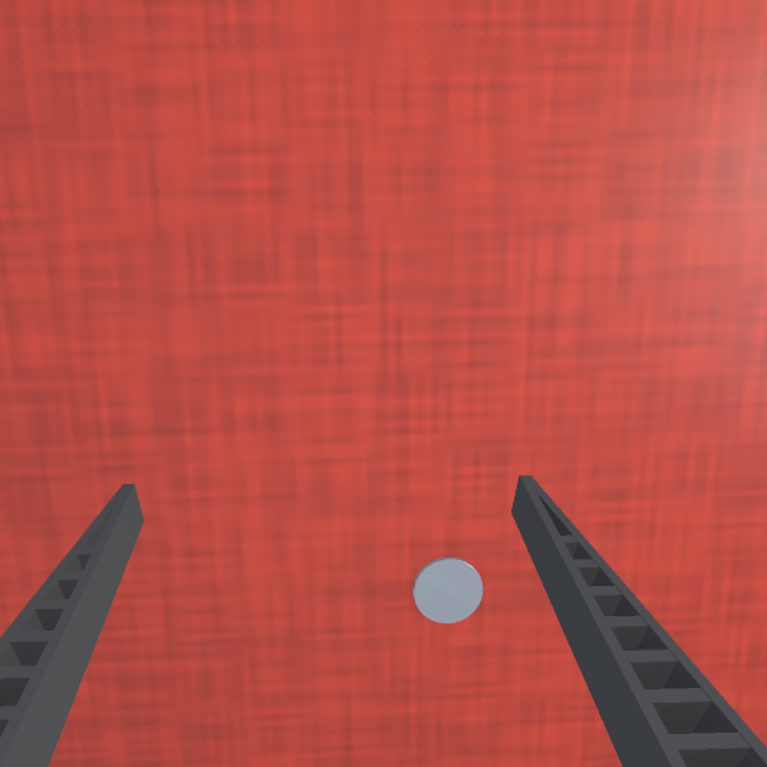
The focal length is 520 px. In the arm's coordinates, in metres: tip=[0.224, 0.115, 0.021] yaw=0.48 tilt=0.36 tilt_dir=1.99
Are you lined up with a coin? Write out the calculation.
Coin: pixel (447, 589)
Going straight down, the gripper lands at: (323, 444)
Error right in the picture ≈ 0.043 m
Error up in the picture ≈ -0.055 m
Picture right, in the arm's axes = (cos(yaw), sin(yaw)) = (cos(0.48), sin(0.48)) = (0.887, 0.462)
Picture up, in the arm's axes = (-sin(yaw), cos(yaw)) = (-0.462, 0.887)
Move = error right × picture right + error up × picture up = 0.043 × (0.887, 0.462) + (-0.055) × (-0.462, 0.887) = (0.064, -0.029) m
New position = tip + move = (0.224, 0.115) + (0.064, -0.029) = (0.288, 0.086) m
Length of the move = √(0.064² + (-0.029)²) = 0.070 m
Lined up (within 0.02 m)? 0.070 ≥ 0.02, so no
